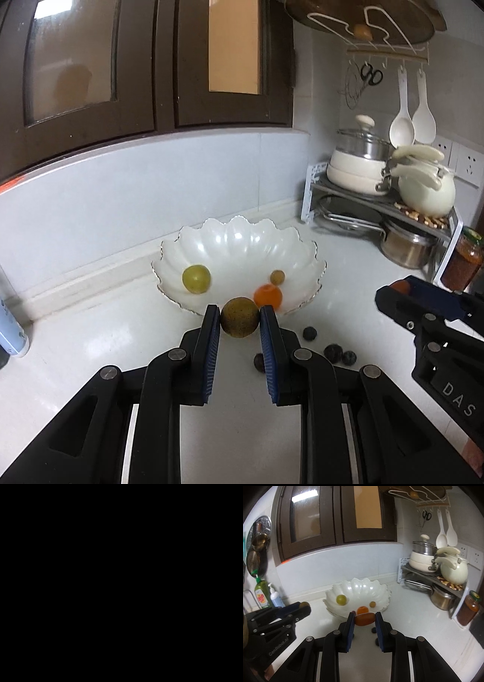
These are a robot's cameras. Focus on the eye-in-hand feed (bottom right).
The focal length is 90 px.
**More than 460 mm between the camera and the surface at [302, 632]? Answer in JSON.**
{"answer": false}

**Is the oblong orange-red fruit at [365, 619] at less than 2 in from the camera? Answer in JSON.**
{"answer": false}

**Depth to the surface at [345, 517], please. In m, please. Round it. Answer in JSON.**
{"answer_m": 0.39}

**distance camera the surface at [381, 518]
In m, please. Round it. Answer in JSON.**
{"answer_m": 0.47}

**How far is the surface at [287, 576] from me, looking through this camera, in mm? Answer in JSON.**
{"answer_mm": 374}

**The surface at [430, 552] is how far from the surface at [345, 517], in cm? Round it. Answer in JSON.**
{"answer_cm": 48}

